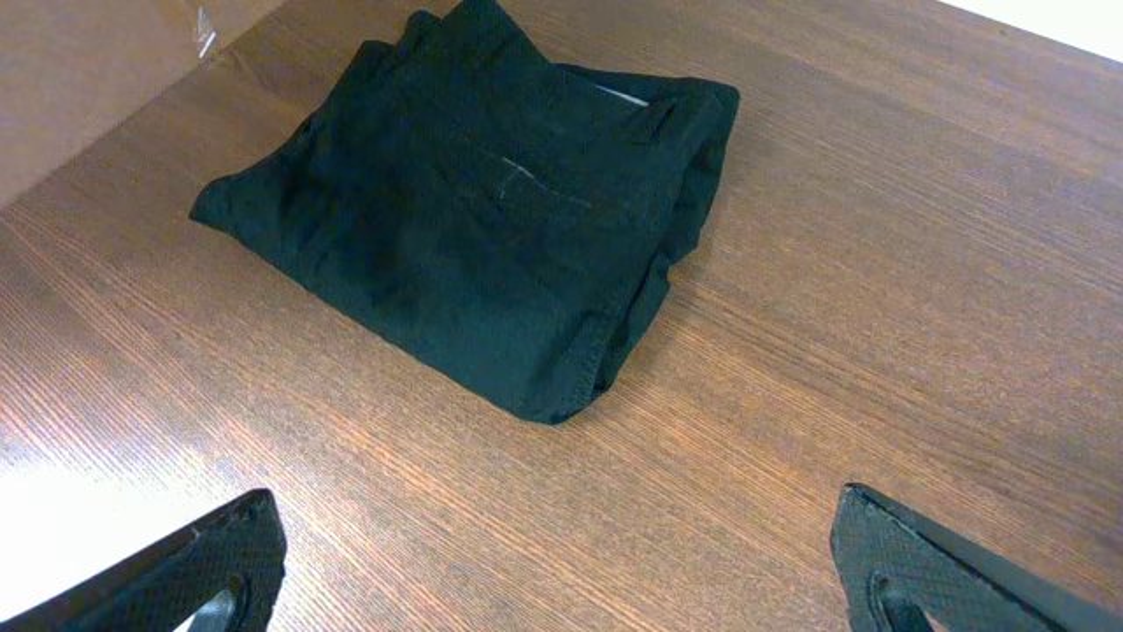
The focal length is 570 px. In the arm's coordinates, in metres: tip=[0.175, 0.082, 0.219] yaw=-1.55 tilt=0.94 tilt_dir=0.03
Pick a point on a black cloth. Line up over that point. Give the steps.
Black cloth: pixel (481, 199)
Spot straight below the gripper: (562, 583)
Gap right in the image ≈ -0.056 m
Gap up in the image ≈ 0.230 m
Image right, in the arm's axes = (cos(yaw), sin(yaw)) = (cos(-1.55), sin(-1.55)) = (0.021, -1.000)
Image up, in the arm's axes = (-sin(yaw), cos(yaw)) = (1.000, 0.021)
Move = gap right × image right + gap up × image up = -0.056 × (0.021, -1.000) + 0.230 × (1.000, 0.021) = (0.229, 0.061) m
Target = tip + move = (0.175, 0.082) + (0.229, 0.061) = (0.404, 0.143) m
Distance to move = √(0.229² + 0.061²) = 0.237 m
Lined up before the move (within 0.02 m)? 0.237 ≥ 0.02, so no
